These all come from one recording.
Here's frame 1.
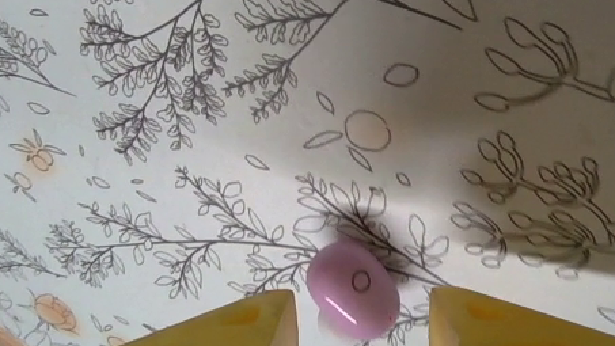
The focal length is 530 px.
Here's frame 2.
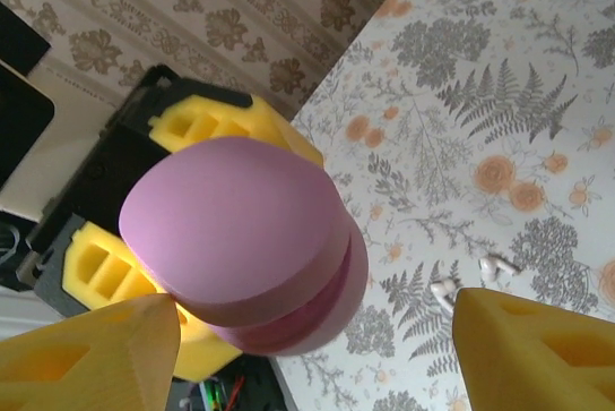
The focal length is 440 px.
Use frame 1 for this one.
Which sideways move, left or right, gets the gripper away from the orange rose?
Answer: right
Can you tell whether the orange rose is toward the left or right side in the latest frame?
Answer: right
